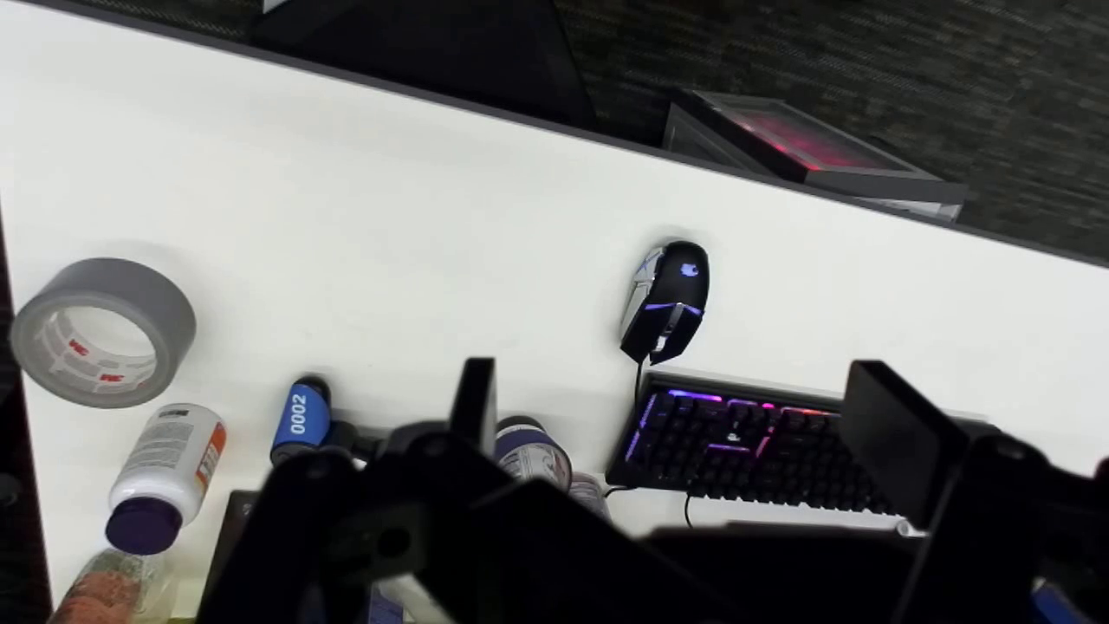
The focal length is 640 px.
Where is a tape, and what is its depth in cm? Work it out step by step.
Location: (173, 317)
Edges: (66, 399), (139, 263)
Apparent size = √((139 - 66)² + (399 - 263)²) = 154 px
Real size ≈ 11.3 cm
Depth = focal length · real size / apparent size = 640 · 11.3 / 154 = 47.0 cm
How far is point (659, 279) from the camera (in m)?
0.517
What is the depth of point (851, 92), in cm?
138.2
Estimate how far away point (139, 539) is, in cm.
45.7
